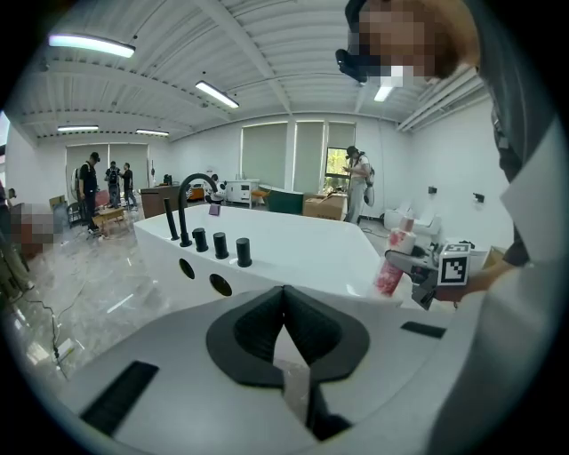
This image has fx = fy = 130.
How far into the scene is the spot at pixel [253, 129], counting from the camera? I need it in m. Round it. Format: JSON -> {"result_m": 3.3}
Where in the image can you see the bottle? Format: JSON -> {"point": [388, 281]}
